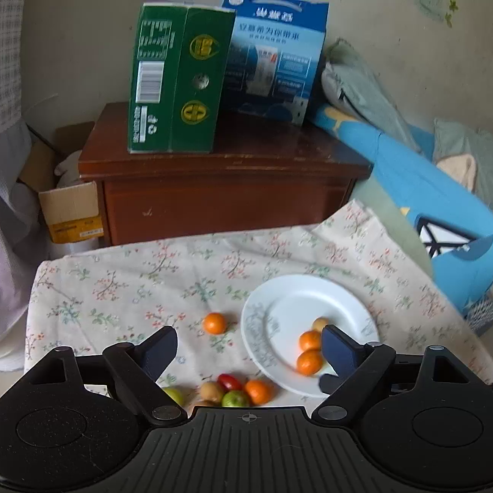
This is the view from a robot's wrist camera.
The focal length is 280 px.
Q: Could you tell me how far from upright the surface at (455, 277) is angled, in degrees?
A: 7 degrees
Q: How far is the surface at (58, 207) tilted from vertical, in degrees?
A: 11 degrees
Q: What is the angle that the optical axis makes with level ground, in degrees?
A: 42 degrees
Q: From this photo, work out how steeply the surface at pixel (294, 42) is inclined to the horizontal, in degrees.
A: 84 degrees
